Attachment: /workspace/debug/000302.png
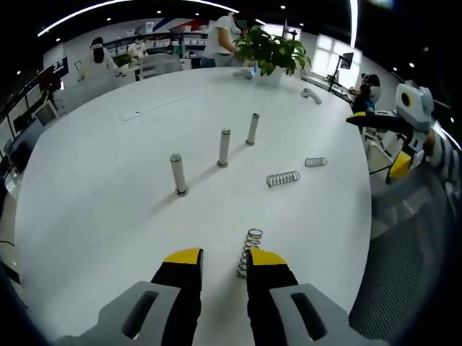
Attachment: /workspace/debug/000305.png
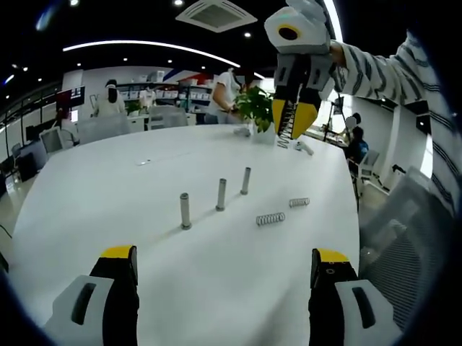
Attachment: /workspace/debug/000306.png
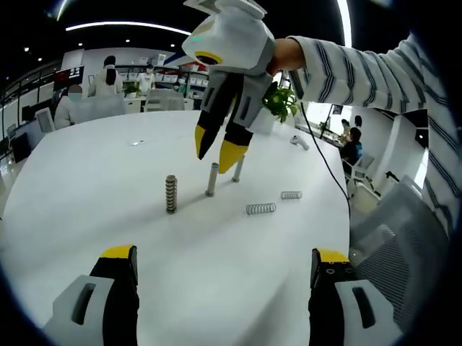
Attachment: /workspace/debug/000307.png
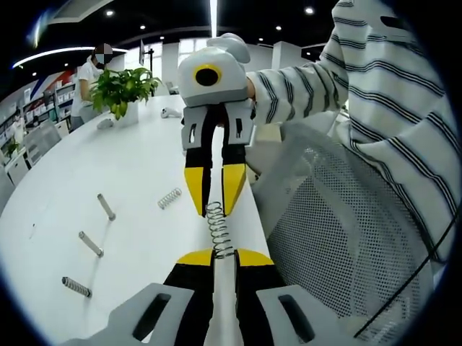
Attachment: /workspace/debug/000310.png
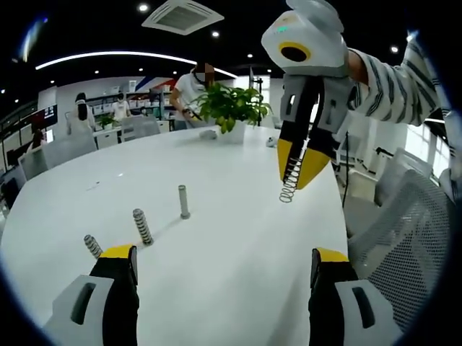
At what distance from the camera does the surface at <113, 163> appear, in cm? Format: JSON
{"result_cm": 49.0}
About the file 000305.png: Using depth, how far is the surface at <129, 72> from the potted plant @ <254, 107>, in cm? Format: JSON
{"result_cm": 569.9}
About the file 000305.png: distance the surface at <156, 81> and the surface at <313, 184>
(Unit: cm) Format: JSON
{"result_cm": 630.6}
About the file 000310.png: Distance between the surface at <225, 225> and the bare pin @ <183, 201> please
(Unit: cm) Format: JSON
{"result_cm": 7.6}
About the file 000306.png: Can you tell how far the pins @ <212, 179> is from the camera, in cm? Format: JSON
{"result_cm": 24.6}
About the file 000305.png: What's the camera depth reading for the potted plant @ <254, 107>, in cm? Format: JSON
{"result_cm": 75.4}
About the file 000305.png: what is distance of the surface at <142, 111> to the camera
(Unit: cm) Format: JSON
{"result_cm": 292.2}
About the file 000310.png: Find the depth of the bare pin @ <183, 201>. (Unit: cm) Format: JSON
{"result_cm": 23.5}
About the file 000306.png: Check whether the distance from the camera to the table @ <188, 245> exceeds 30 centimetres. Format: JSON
{"result": false}
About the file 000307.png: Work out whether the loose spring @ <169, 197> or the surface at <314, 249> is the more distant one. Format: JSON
{"result": "loose spring @ <169, 197>"}
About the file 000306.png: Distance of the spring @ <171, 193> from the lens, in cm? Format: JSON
{"result_cm": 19.1}
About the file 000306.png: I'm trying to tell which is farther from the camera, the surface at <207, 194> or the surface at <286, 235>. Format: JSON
{"result": "surface at <207, 194>"}
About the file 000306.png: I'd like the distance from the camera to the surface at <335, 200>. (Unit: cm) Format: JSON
{"result_cm": 34.2}
